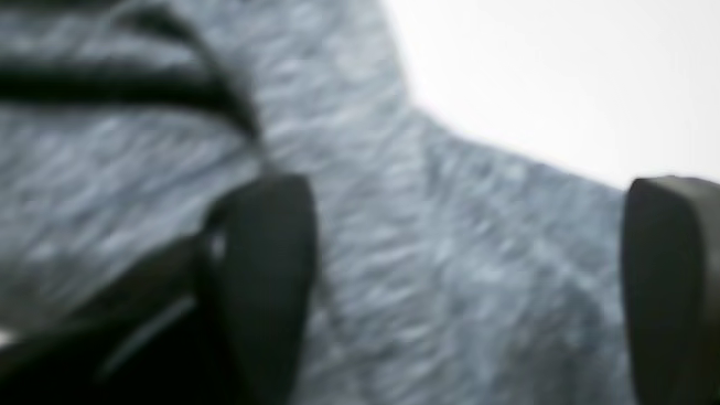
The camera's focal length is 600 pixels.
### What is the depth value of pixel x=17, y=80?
5.6 inches

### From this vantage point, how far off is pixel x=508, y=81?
7.4 inches

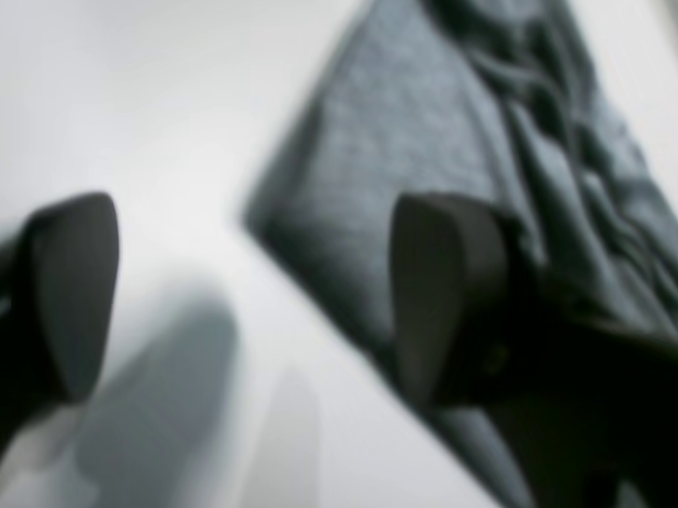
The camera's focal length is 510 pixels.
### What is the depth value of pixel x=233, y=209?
5.9 inches

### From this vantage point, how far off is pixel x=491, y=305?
3.2 inches

